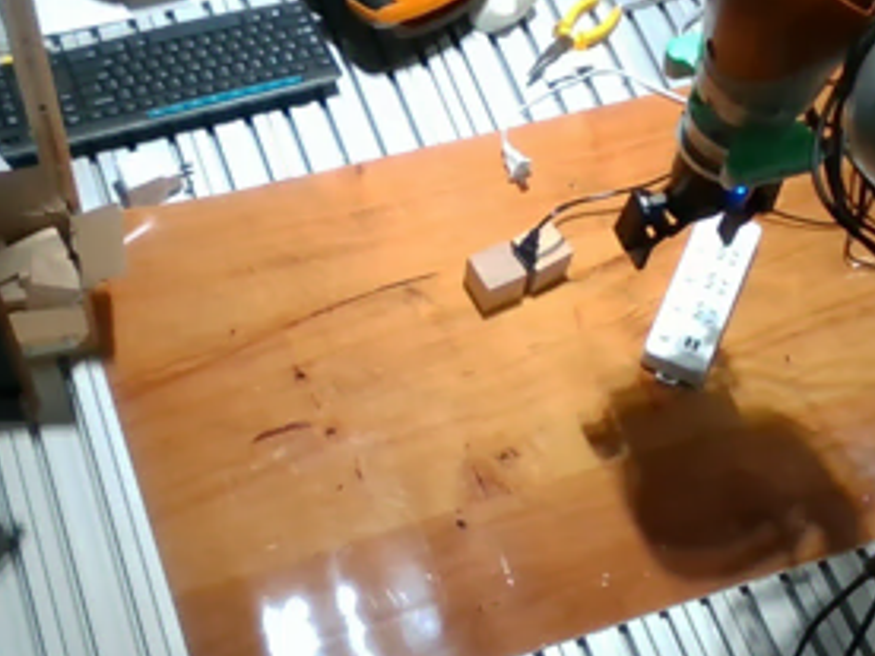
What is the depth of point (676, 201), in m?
1.24
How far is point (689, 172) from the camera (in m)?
1.20
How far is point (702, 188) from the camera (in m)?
1.21
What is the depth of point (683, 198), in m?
1.24
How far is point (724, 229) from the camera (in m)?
1.34
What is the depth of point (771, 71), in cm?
103.8
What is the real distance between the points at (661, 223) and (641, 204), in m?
0.04
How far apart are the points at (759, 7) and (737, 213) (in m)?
0.32
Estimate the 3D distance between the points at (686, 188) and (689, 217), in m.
0.04
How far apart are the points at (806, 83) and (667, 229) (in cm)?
23.8
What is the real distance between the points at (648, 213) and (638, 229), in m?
0.02
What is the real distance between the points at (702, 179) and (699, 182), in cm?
0.6
